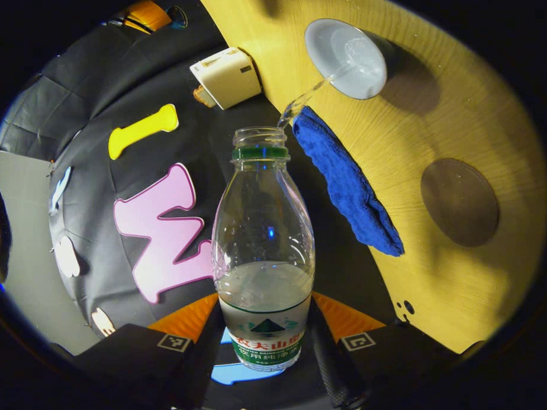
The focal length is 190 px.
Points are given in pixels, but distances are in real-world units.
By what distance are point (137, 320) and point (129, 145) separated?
661 millimetres

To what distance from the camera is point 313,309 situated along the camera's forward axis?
109 mm

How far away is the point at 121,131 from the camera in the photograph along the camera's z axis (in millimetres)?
495

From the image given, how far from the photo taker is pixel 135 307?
381mm

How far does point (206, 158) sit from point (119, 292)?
0.554 metres

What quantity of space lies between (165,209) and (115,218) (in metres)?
0.209

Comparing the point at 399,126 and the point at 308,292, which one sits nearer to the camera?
the point at 308,292

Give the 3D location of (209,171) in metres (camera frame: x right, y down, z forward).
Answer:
(-0.166, -0.098, 0.471)

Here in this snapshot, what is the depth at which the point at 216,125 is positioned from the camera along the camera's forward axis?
512 millimetres

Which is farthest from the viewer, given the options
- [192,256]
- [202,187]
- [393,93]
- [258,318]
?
[202,187]

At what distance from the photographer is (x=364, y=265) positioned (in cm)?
42.6

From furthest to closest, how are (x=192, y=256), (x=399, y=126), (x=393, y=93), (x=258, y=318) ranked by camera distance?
(x=192, y=256), (x=399, y=126), (x=393, y=93), (x=258, y=318)

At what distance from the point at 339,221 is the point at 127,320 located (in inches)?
29.76

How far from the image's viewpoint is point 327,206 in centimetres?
45.4

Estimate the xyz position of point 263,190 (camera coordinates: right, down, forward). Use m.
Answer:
(-0.005, -0.008, 0.092)

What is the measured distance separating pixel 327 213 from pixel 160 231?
0.420 meters

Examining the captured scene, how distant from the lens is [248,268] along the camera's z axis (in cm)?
9.0

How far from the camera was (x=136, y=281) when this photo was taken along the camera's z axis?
0.395 metres

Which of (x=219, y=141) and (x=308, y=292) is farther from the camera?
(x=219, y=141)

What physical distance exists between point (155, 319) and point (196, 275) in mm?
240

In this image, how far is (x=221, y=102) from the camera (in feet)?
1.616

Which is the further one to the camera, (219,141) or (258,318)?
(219,141)

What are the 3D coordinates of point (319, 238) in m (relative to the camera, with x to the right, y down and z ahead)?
(0.109, 0.089, 0.436)
